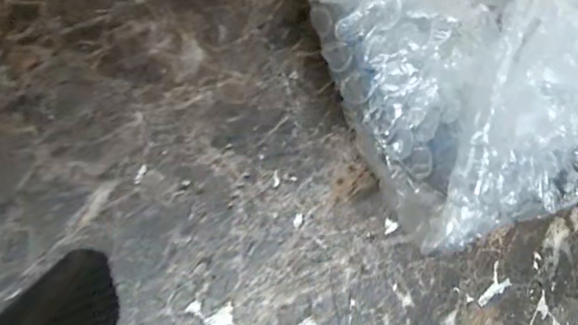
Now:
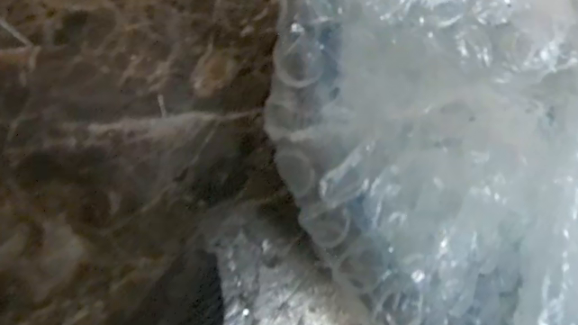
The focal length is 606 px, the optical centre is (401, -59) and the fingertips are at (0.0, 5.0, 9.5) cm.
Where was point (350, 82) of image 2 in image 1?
out of view
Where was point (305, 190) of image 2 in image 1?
[326, 33]
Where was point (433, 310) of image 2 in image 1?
[403, 128]
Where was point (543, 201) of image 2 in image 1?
[482, 68]
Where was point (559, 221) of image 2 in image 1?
[490, 79]
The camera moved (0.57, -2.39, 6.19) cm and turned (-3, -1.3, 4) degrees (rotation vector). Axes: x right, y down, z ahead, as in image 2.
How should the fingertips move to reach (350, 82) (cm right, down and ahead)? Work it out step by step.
In image 1: out of view, so can't triangulate
Depth ~ 10.5 cm
Right of the camera = (x - centre x) * depth / focal length = (350 - 401) * 10.5 / 606 = -0.9 cm
Down from the camera = (y - centre y) * depth / focal length = (82 - (-59)) * 10.5 / 606 = 2.4 cm
From the fingertips = (right, down, depth) - fingertips = (-0.9, 2.4, 10.5) - (0.0, 5.0, 9.5) = (-0.9, -2.6, 1.0) cm
Would the fingertips close on that exact spot? no
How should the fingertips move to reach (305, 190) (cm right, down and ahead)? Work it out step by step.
In image 1: (326, 33)
Lens distortion: small
Without the rotation = (326, 33) rotated by (3, 1.3, -4) degrees = (346, 5)
Shift in y = 5 - 190 = -185 px
Pixels from centre = 5 - (-59) = 64 px
Depth = (focal length * move down - pixels from centre * move ahead) / shift = (606 * (-2.39) - 64 * 6.19) / (-185) = (-1448.34 - 396.16) / (-185) = -1844.5 / (-185) = 10.0 cm
Right of the camera ~ -1.6 cm
Down from the camera ~ 3.8 cm
From the fingertips = (right, down, depth) - fingertips = (-1.6, 3.8, 10.0) - (0.0, 5.0, 9.5) = (-1.6, -1.2, 0.5) cm
Would the fingertips close on that exact spot? maybe
